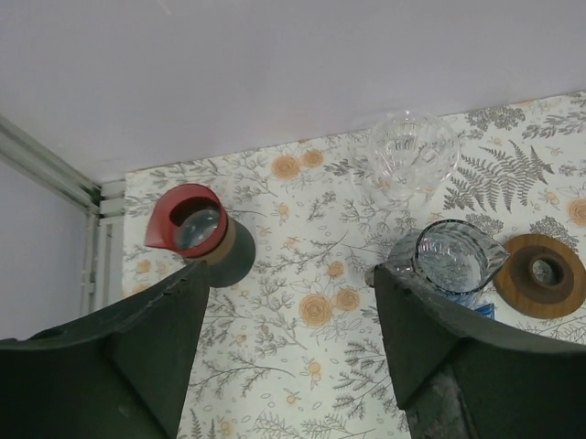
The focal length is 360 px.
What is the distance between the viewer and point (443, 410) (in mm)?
80

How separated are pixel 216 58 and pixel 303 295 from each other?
0.284 metres

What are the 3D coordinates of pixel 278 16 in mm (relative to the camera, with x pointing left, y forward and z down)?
(15, 331, -193)

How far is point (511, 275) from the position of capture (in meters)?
0.409

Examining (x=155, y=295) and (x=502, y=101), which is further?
(x=502, y=101)

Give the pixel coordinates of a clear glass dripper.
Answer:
[412, 146]

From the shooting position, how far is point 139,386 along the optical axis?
0.083 metres

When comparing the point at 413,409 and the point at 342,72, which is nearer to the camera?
the point at 413,409

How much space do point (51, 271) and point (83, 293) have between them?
0.057 m

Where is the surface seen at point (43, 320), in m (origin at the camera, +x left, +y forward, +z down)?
(0.299, 0.421, 0.117)

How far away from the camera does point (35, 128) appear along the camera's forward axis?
0.415m

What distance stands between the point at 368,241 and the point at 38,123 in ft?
1.368

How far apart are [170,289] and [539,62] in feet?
1.758

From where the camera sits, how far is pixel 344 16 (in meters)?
0.341

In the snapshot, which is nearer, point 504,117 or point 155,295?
point 155,295

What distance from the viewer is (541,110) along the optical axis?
504 mm

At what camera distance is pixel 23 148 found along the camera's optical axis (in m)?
0.414

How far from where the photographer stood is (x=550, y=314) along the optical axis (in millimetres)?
395

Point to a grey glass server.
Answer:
[450,262]
